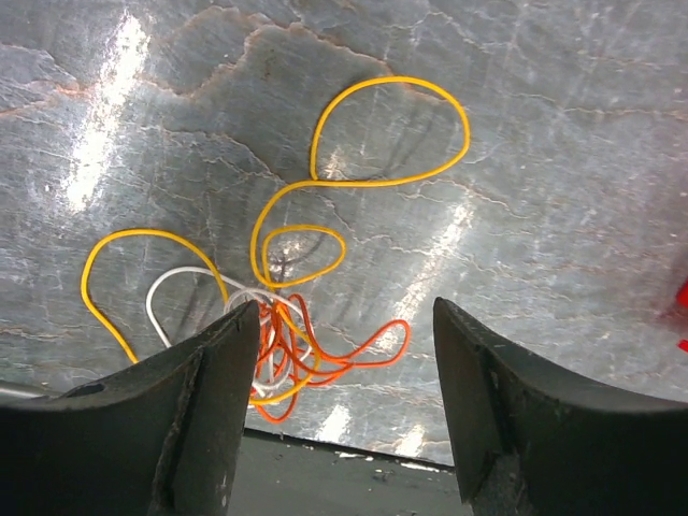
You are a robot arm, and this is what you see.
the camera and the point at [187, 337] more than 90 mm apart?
Yes.

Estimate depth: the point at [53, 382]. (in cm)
Approximately 17.5 cm.

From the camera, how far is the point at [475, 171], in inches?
Approximately 7.6 in.

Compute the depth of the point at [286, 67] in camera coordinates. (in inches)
Approximately 6.0 in.

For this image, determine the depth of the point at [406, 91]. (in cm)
Approximately 17.0 cm.

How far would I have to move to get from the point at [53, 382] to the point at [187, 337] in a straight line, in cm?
Approximately 5.7 cm.

